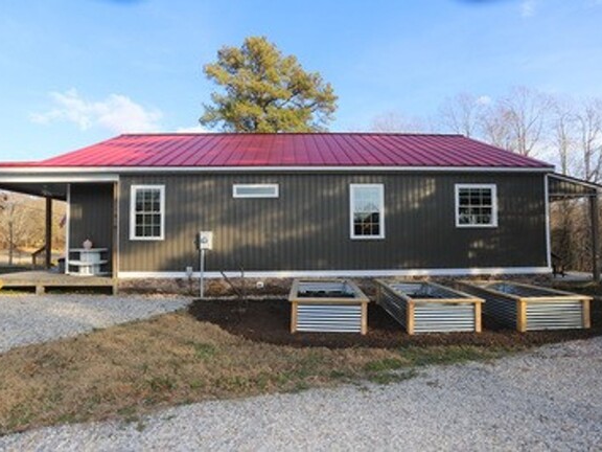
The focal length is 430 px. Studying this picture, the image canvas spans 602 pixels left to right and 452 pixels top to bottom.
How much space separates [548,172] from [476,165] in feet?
6.44

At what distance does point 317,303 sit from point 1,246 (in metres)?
30.2

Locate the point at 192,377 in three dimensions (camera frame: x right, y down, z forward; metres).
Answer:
(-1.16, 1.62, 4.59)

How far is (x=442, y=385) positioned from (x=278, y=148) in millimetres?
9417

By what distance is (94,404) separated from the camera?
12.7ft

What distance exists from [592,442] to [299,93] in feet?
82.2

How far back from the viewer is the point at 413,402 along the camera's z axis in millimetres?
3966

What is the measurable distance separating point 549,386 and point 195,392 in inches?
141

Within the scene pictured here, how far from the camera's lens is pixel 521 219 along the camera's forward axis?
1114cm

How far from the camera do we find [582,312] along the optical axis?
6.96 metres

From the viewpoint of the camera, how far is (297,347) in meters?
5.82

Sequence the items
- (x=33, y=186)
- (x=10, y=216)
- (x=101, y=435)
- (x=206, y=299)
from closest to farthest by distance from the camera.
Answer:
1. (x=101, y=435)
2. (x=206, y=299)
3. (x=33, y=186)
4. (x=10, y=216)

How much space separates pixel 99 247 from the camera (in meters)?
11.9

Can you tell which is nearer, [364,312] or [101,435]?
[101,435]

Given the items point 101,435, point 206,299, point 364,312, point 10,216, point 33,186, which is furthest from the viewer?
point 10,216

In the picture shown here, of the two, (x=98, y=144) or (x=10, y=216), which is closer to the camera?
(x=98, y=144)

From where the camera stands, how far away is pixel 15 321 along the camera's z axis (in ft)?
24.0

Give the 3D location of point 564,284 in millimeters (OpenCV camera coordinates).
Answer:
(6812, 1497, 11082)

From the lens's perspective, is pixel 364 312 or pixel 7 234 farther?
pixel 7 234

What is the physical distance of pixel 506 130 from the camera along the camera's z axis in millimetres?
29431

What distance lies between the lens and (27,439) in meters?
3.21

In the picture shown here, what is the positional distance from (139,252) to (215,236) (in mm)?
1908

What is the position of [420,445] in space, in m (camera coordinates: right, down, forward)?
(0.87, 1.59, 3.11)
